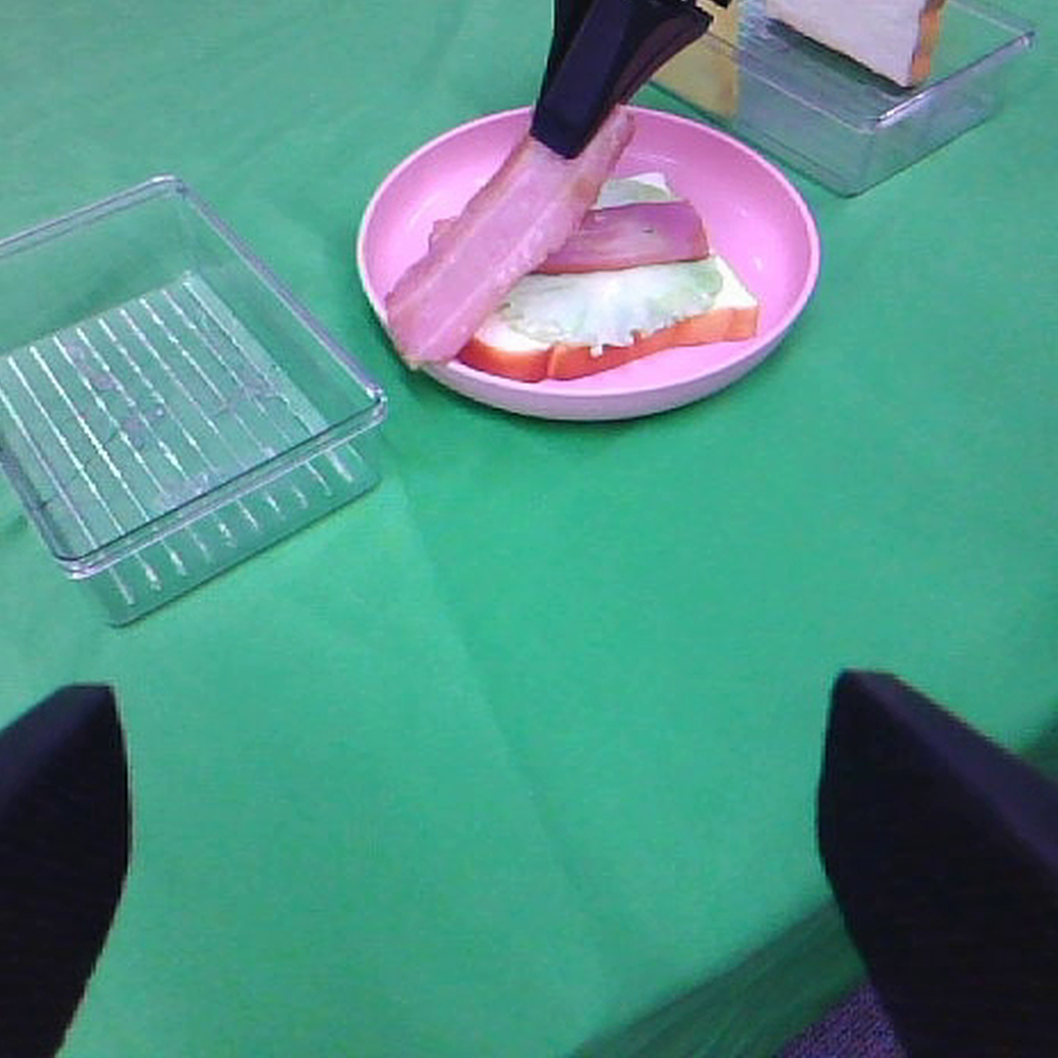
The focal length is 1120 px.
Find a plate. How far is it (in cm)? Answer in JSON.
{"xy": [755, 213], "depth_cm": 54.1}
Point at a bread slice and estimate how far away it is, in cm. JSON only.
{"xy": [872, 10], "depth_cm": 62.6}
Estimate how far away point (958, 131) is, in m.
0.600
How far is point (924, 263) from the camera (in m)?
0.541
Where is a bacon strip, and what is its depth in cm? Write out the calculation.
Location: (523, 215)
Endpoints: (474, 199), (543, 259)
Apparent size = sqrt((543 - 474)^2 + (259 - 199)^2) = 91 px
Physical size ≈ 3.9 cm
Depth = focal length * physical size / apparent size = 1120 * 3.9 / 91 = 48.0 cm
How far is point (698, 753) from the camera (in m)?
0.382
